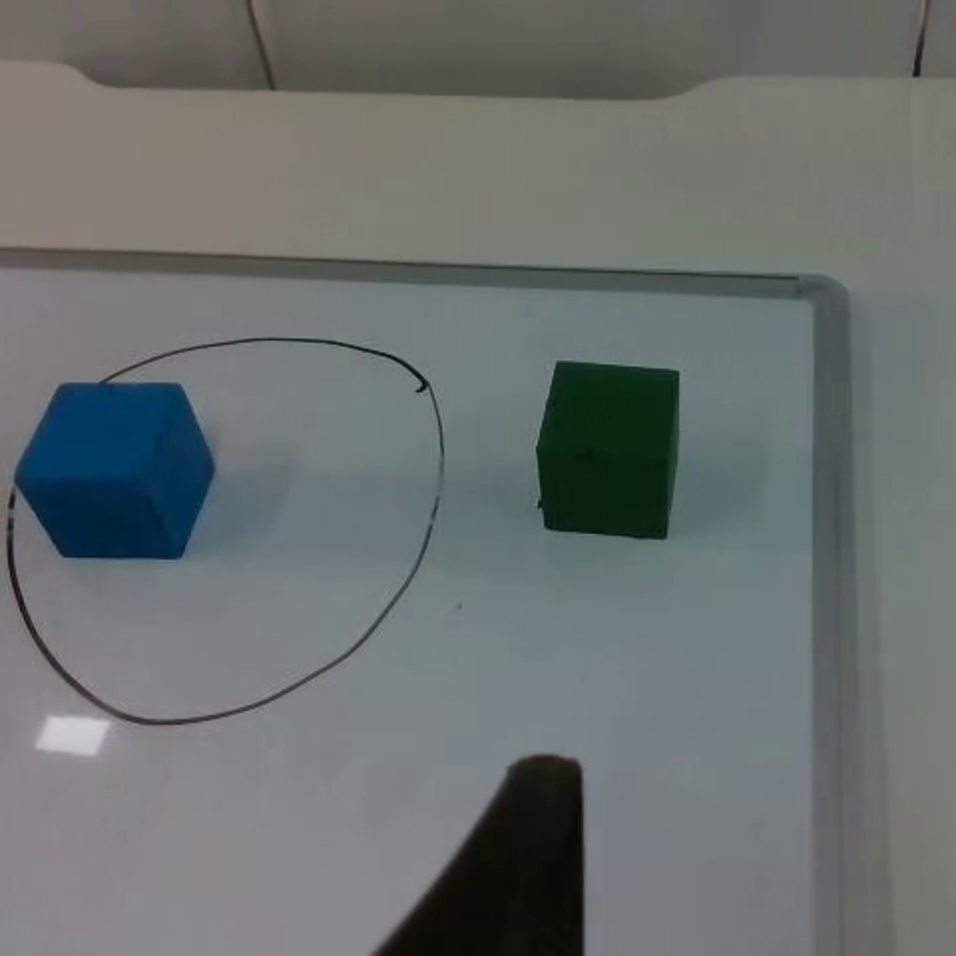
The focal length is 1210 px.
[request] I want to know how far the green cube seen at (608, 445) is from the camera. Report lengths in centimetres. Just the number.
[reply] 44.9
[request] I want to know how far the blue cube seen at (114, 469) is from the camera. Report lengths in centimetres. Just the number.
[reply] 45.0
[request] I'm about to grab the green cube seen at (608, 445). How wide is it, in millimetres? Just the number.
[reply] 52
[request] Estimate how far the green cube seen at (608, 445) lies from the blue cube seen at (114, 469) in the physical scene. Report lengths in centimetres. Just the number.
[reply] 18.2
